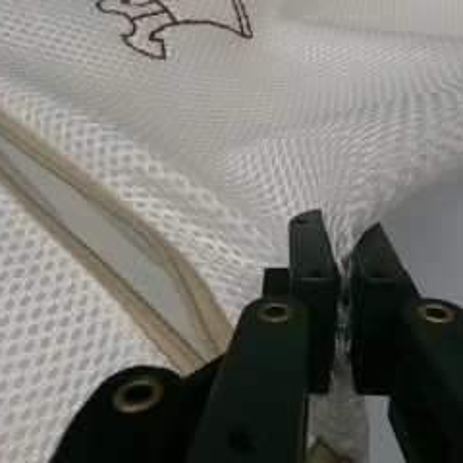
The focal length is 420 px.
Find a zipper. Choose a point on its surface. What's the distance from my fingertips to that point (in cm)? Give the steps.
Where the fingertips would meet: pixel (327, 263), depth ≈ 11.2 cm
Zipper: pixel (31, 164), depth ≈ 15.9 cm
Forward = object depth - fingertip depth = 15.9 - 11.2 = 4.7 cm
Right of the fingertips ≈ -10.9 cm
Down from the fingertips ≈ -3.4 cm
Straight-line distance = √(forward² + right² + down²) = √(4.7² + (-10.9)² + (-3.4)²) = 12.3 cm
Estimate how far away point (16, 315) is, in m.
0.124
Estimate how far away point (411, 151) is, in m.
0.115
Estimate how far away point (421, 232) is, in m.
0.196
